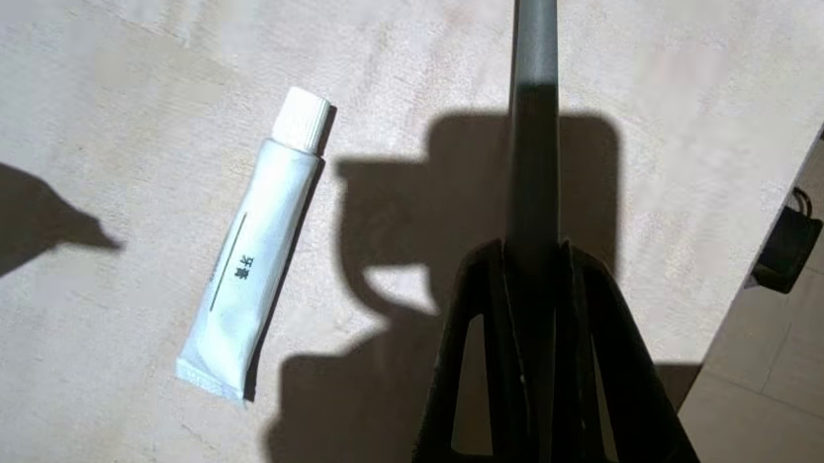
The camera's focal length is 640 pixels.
How long is the small white tube at 256,253 please, in cm? A rough figure will do. -> 7 cm
Determine whether the small white tube at 256,253 is wider than 3 cm. True or false? -> False
Compute the norm of the vector from the bench at 40,27 to the small white tube at 256,253. (in cm) A rough figure will do. -> 7 cm
